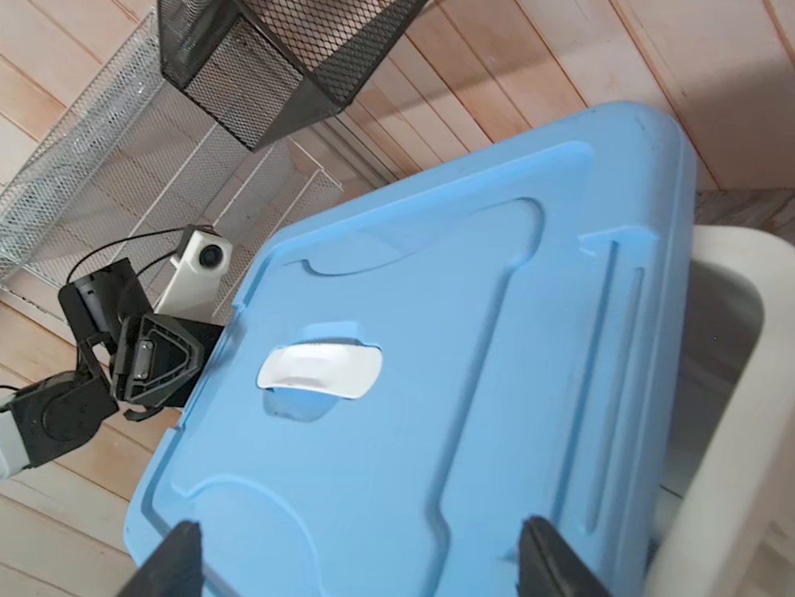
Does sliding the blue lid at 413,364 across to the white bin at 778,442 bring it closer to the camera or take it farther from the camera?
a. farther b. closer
b
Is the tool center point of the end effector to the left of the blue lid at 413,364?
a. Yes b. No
a
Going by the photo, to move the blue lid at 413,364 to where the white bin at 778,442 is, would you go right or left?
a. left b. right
b
